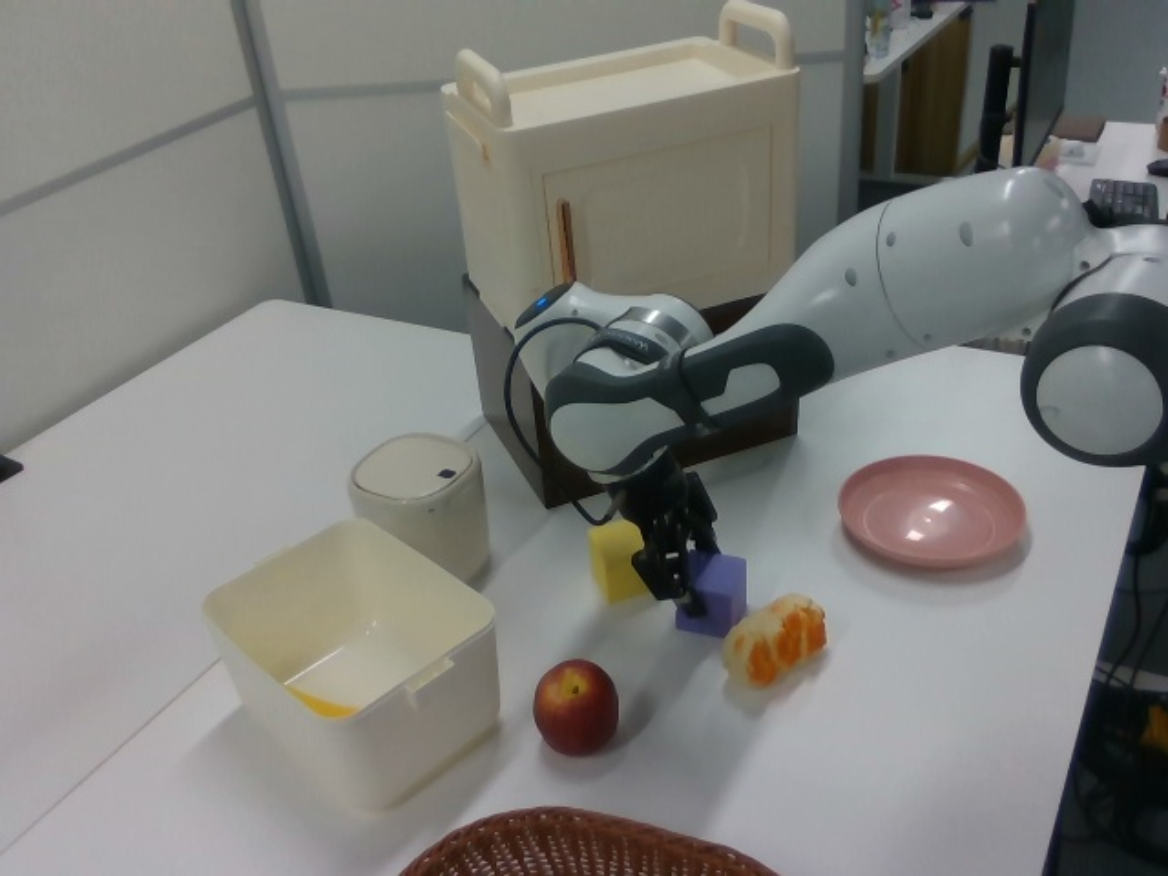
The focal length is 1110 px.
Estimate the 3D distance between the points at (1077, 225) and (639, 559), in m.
0.498
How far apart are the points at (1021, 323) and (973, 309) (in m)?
0.039
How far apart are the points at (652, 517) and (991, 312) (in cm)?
41.8
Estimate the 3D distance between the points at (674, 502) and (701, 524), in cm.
7.5
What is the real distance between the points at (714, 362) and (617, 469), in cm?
14.3
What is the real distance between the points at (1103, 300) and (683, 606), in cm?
54.6
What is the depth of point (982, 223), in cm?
69.3
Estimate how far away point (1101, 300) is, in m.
0.642
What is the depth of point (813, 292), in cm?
76.6
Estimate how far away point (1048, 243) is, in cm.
68.2
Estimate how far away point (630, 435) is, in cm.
86.1
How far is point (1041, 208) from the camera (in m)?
0.684
